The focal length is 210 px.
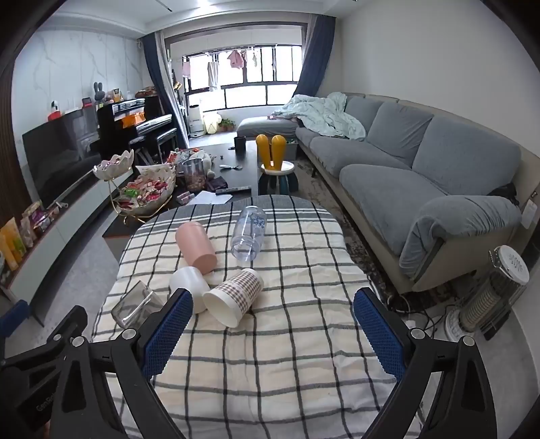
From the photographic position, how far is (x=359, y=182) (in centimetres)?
96.7

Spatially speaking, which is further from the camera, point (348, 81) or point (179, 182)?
point (348, 81)

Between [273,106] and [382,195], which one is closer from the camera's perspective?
[382,195]

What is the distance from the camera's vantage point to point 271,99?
4.011 m

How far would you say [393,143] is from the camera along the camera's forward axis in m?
1.350

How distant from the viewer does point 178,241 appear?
0.417m

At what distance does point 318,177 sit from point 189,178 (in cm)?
135.8

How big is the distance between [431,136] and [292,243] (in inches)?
51.76

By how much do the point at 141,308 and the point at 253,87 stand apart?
4837mm

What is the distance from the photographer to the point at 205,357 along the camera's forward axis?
26.8 cm

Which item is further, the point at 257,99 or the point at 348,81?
the point at 257,99

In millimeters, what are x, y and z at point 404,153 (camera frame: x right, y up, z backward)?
(980, 593, -1254)

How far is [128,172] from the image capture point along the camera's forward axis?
1851 mm

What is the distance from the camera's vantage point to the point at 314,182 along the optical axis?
183.7cm

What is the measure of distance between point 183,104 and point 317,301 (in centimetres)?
479.2

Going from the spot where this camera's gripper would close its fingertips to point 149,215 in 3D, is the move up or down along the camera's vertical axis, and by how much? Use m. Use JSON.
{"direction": "up", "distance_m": 0.102}

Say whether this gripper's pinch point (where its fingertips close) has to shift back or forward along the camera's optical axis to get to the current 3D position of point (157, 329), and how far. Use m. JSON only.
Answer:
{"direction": "back", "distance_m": 0.058}

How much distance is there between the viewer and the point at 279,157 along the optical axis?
137.1 cm

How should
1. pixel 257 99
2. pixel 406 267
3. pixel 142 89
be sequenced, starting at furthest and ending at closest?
pixel 257 99, pixel 142 89, pixel 406 267

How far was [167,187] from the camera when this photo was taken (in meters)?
0.745

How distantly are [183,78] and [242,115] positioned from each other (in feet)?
5.324

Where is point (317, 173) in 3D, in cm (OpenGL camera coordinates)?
(44.0, 59.0, -199.0)

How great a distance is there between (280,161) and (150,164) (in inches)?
68.20

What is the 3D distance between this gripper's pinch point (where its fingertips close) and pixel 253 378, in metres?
0.210

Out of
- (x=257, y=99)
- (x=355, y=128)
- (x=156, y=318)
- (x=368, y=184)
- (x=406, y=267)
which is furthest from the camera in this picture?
(x=257, y=99)

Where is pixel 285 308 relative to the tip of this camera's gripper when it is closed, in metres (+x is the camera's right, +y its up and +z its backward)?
(0.020, -0.094, -0.212)

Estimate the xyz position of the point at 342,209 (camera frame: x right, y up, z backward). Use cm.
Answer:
(50.2, 16.6, -146.1)
